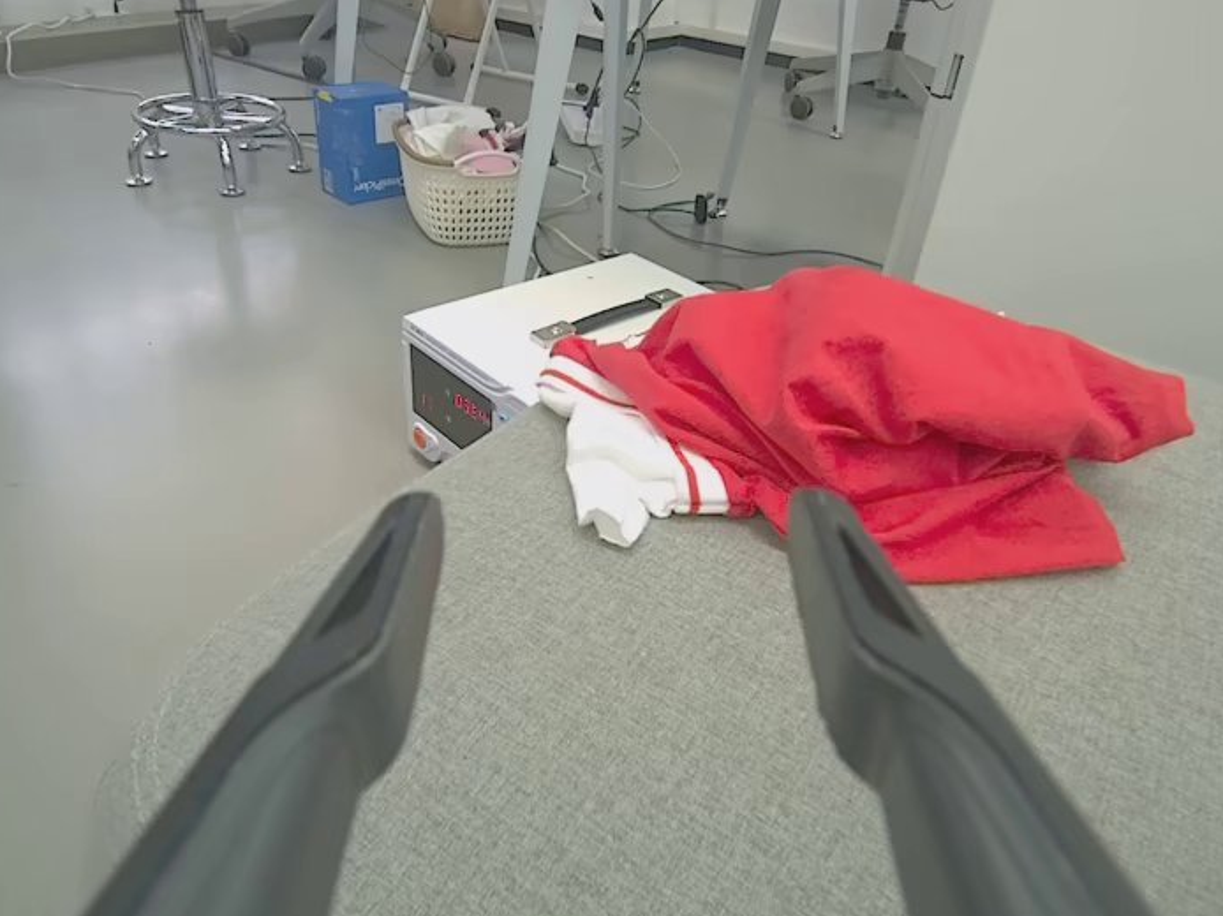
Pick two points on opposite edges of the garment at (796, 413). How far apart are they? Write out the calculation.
True size ~ 24.9 cm
Endpoints: (540, 380), (1130, 456)
Apparent size = sqrt((1130 - 540)**2 + (456 - 380)**2) = 595 px
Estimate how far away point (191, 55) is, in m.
1.585
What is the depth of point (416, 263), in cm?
149.8
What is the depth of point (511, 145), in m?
1.472
